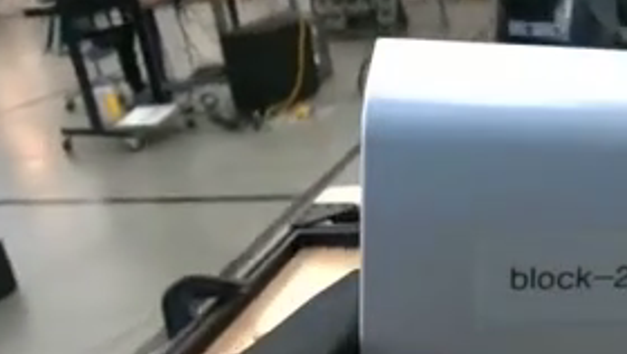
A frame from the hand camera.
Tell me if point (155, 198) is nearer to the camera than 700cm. yes
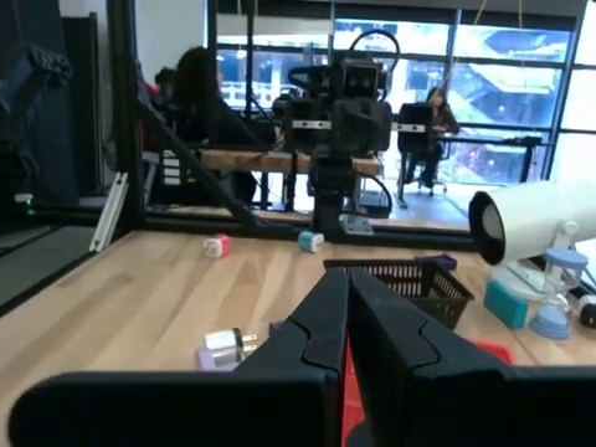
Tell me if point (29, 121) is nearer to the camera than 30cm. no
